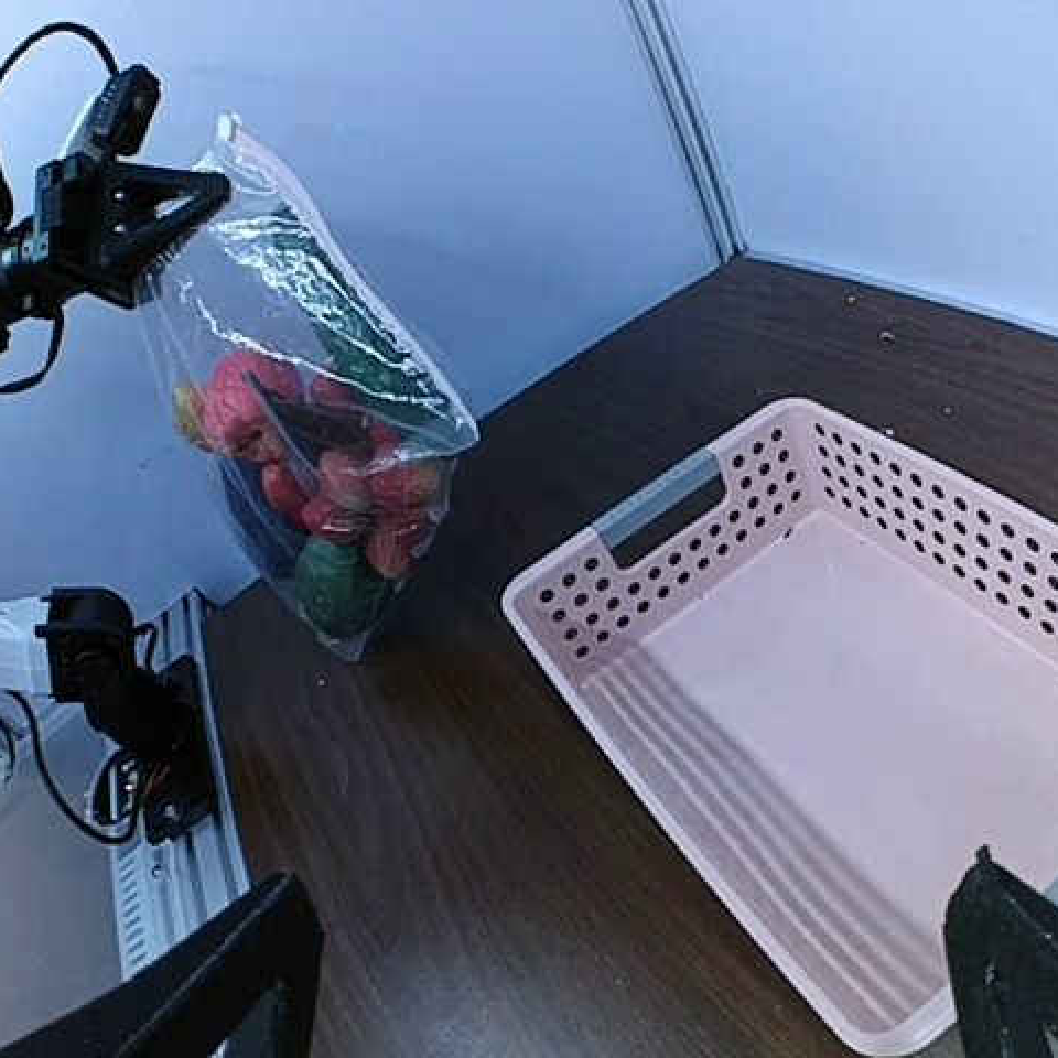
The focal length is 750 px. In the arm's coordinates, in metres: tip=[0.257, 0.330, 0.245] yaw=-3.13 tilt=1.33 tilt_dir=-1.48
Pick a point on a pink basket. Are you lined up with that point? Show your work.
Pink basket: pixel (869, 677)
Where the gripper would land, going straight down: below the image
Error right in the image ≈ 0.053 m
Error up in the image ≈ 0.201 m
Image right, in the arm's axes = (cos(yaw), sin(yaw)) = (cos(-3.13), sin(-3.13)) = (-1.000, -0.012)
Image up, in the arm's axes = (-sin(yaw), cos(yaw)) = (0.012, -1.000)
Move = error right * image right + error up * image up = 0.053 * (-1.000, -0.012) + 0.201 * (0.012, -1.000) = (-0.051, -0.202) m
New position = tip + move = (0.257, 0.330) + (-0.051, -0.202) = (0.206, 0.128) m
Length of the move = sqrt((-0.051)^2 + (-0.202)^2) = 0.208 m
Lined up (within 0.02 m)? 0.208 >= 0.02, so no
